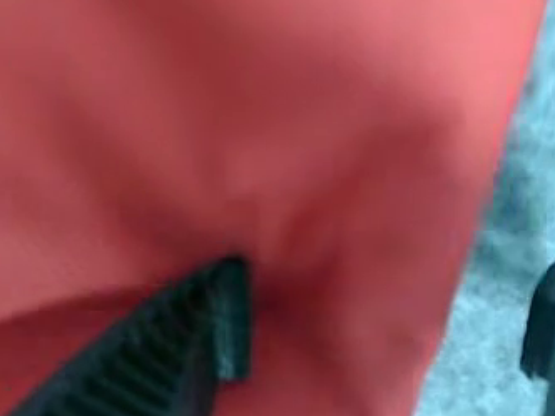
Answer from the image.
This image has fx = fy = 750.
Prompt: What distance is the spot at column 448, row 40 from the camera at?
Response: The spot at column 448, row 40 sits about 12.0 cm away.

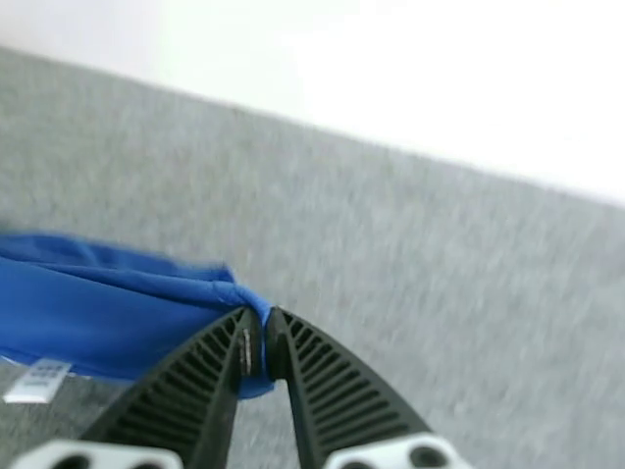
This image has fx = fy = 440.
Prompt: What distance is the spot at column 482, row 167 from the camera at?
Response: The spot at column 482, row 167 sits about 46.9 cm away.

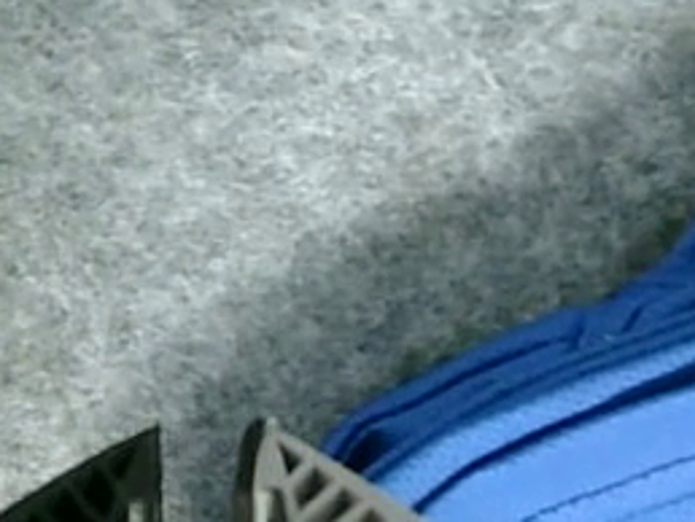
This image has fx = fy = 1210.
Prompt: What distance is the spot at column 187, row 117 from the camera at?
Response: The spot at column 187, row 117 sits about 15.8 cm away.

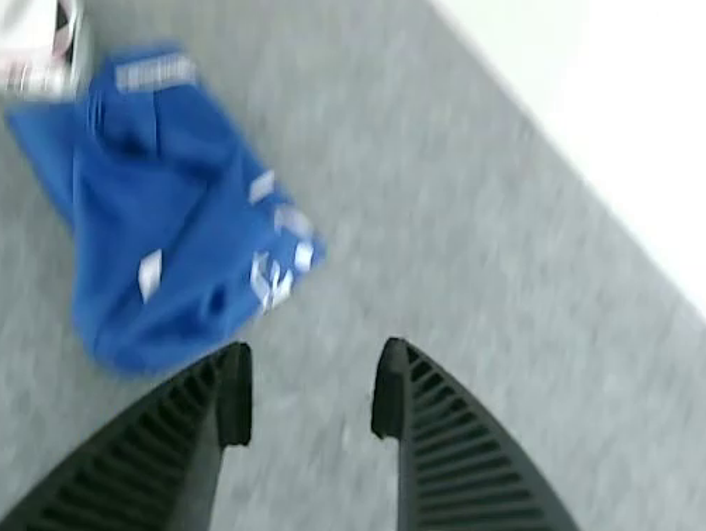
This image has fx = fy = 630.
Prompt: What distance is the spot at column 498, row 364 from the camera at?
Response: The spot at column 498, row 364 sits about 41.8 cm away.

